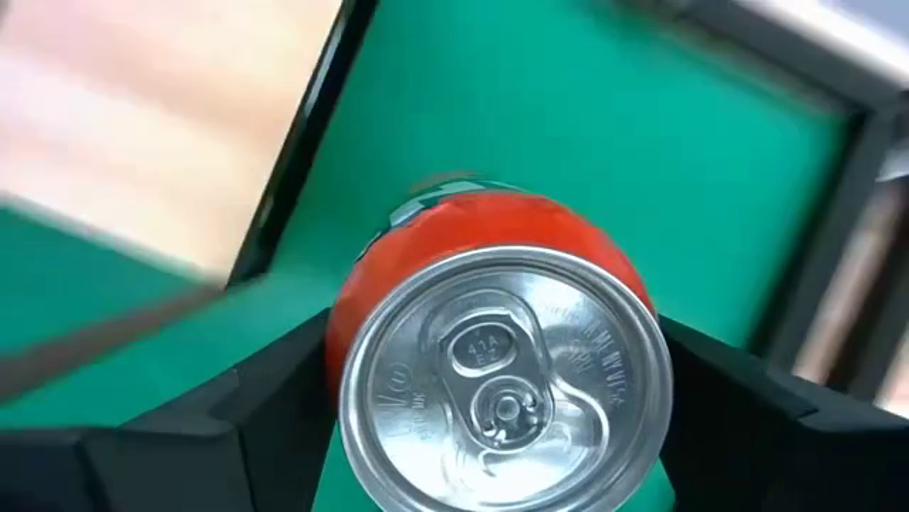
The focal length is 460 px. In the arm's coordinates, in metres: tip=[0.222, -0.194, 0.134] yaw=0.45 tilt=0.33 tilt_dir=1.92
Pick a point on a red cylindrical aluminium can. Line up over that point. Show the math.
Red cylindrical aluminium can: at (490, 334)
Where the gripper would land: (496, 334)
Offset right in the picture ≈ -0.006 m
Offset up in the picture ≈ 0.006 m
Picture right, in the arm's axes = (cos(yaw), sin(yaw)) = (cos(0.45), sin(0.45)) = (0.900, 0.435)
Picture up, in the arm's axes = (-sin(yaw), cos(yaw)) = (-0.435, 0.900)
Move = offset right · picture right + offset up · picture up = -0.006 · (0.900, 0.435) + 0.006 · (-0.435, 0.900) = (-0.008, 0.003) m
Target = tip + move = (0.222, -0.194) + (-0.008, 0.003) = (0.214, -0.191) m
Length of the move = √((-0.008)² + 0.003²) = 0.009 m
Lined up before the move (within 0.02 m)? 0.009 < 0.02, so yes
